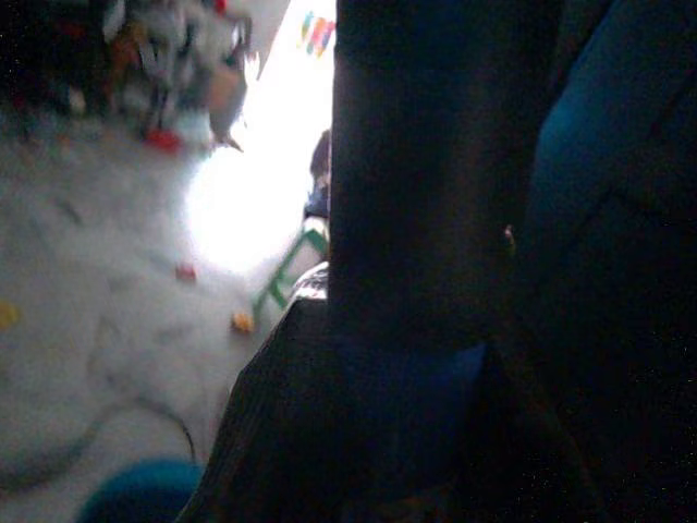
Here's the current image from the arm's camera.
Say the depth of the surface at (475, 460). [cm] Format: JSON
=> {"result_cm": 6.8}
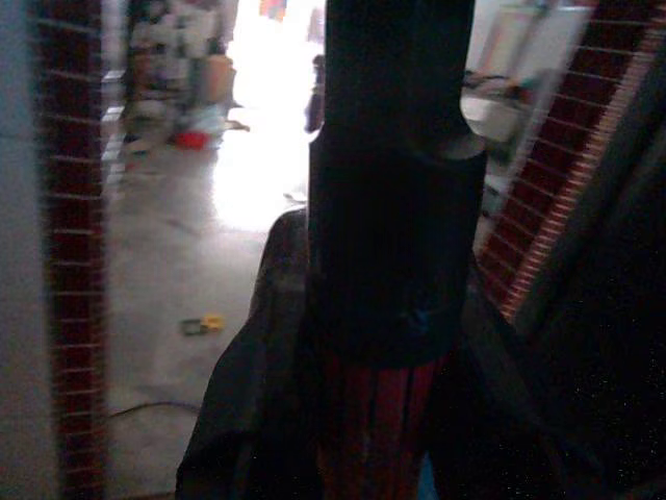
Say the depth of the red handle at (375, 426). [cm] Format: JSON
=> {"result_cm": 6.6}
